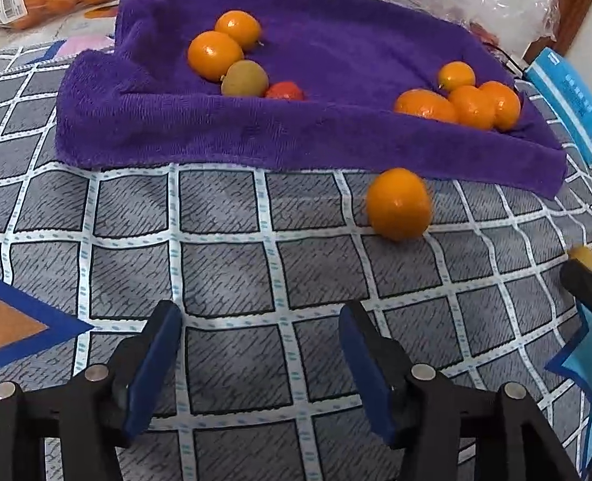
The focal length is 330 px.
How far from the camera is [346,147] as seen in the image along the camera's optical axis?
0.16 meters

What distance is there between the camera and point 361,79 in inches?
8.95

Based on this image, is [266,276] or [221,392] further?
[266,276]

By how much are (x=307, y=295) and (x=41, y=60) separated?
0.881 ft

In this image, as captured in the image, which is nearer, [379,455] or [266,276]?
[379,455]

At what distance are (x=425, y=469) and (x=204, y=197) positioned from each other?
0.14m

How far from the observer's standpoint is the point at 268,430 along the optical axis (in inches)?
4.10

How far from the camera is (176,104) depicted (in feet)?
0.42

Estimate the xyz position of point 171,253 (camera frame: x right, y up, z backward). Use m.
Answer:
(-0.051, -0.006, -0.131)

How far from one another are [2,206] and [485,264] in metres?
0.26

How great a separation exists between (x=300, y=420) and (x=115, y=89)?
0.16m

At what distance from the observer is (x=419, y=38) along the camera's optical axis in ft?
0.95

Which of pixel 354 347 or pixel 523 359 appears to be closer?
pixel 354 347

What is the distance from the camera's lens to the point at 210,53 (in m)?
0.17

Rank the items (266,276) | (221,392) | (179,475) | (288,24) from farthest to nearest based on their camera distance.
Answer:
(288,24)
(266,276)
(221,392)
(179,475)

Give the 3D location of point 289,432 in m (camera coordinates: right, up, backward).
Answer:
(-0.001, -0.069, -0.105)

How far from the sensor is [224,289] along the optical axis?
0.425ft

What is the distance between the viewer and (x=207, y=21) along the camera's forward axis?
8.91 inches

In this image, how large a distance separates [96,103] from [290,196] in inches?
4.03

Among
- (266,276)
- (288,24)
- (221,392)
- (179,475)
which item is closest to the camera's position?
(179,475)

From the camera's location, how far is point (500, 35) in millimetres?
360

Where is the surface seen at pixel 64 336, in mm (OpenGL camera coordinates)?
(-86, -38, -100)

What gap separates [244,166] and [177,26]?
149mm
